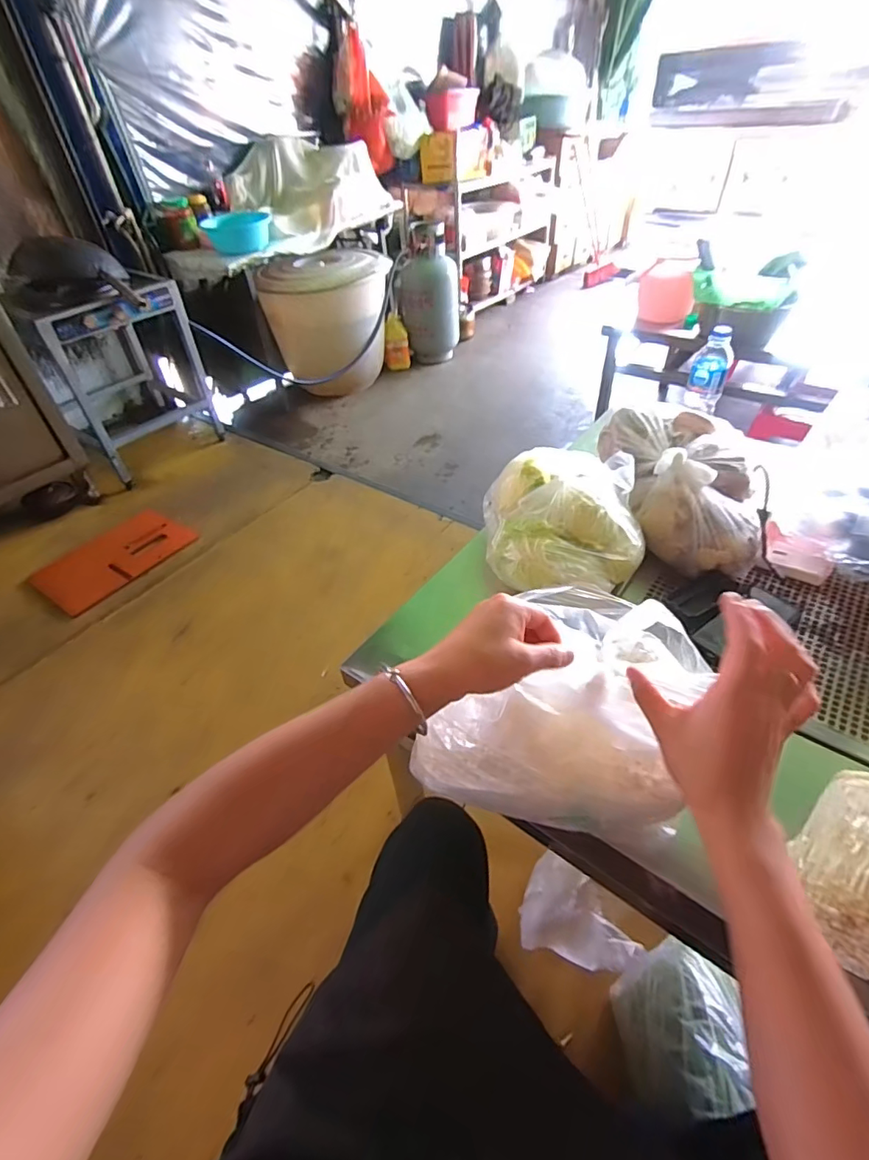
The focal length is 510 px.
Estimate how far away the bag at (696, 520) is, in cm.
76.2
